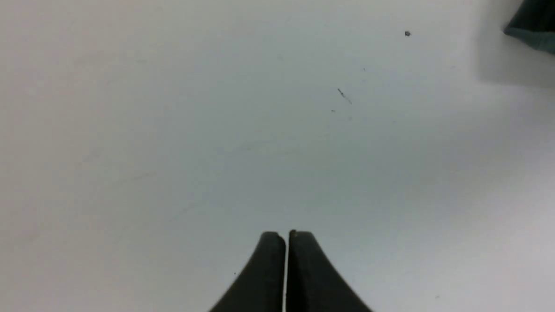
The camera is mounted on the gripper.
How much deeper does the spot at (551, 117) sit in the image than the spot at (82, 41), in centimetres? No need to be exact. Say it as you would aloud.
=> Nine centimetres
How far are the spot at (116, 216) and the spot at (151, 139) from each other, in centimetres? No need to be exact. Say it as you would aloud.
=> Five centimetres
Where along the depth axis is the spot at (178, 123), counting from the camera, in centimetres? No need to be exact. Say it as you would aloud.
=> Twenty-six centimetres
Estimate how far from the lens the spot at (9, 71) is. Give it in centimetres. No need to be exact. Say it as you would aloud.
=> Twenty-three centimetres
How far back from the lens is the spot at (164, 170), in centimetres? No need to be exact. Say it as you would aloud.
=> Twenty-six centimetres
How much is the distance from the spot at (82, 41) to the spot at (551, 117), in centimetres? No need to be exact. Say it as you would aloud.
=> Thirty-four centimetres
